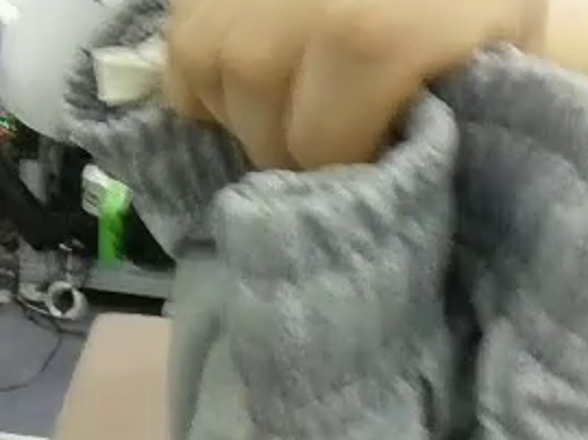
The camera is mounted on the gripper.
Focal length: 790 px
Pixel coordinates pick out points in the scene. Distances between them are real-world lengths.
Point (29, 325) and point (157, 380): distance?

1.86 m

Not the pixel distance, the real one: how far is point (3, 275) from point (25, 408)?

The distance is about 0.76 m.

need distance point (116, 434) to point (22, 373)

Just about 1.69 m.

Which one is closer up, point (25, 408) or point (157, 380)?

Pretty sure it's point (157, 380).

Is point (22, 373) more than 1.2 m from where the picture was taken?

Yes

What's the distance from my viewpoint to point (116, 434)?

0.71 m from the camera.

